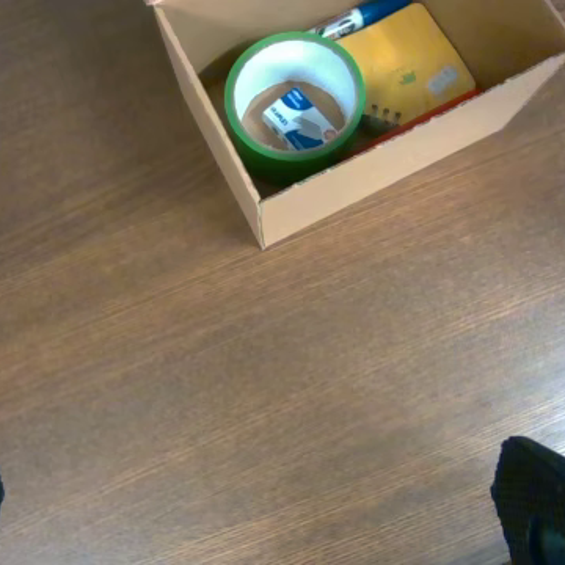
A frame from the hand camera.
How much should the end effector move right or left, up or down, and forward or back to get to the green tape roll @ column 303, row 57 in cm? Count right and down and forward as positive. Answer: +3.4, -5.8, +30.8
